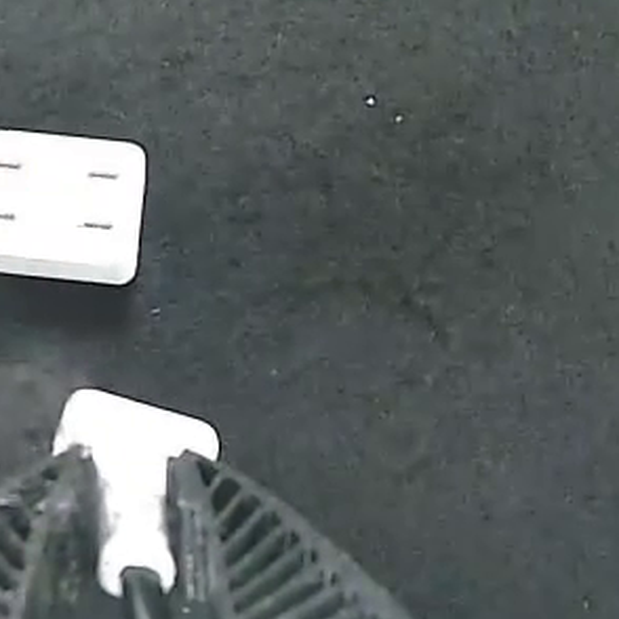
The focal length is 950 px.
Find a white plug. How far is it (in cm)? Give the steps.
Position in the image: (28, 203)
Edges: (13, 272), (27, 134)
Apparent size = sqrt((27 - 13)^2 + (272 - 134)^2) = 139 px
Actual size: about 3.1 cm
Depth = focal length * actual size / apparent size = 950 * 3.1 / 139 = 21.2 cm
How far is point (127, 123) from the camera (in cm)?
23.8
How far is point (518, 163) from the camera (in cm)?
25.1
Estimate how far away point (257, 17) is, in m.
0.247
